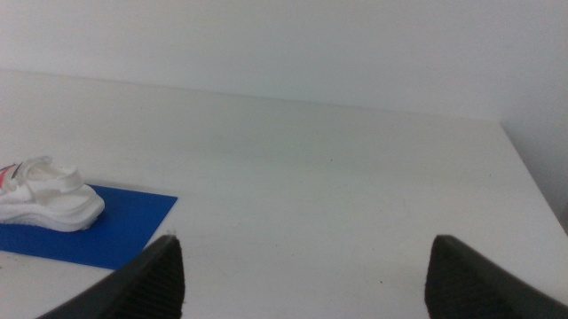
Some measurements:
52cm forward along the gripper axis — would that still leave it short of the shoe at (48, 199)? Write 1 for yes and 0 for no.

0

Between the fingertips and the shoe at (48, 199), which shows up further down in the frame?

the fingertips

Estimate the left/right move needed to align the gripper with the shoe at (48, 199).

8.4in to the left

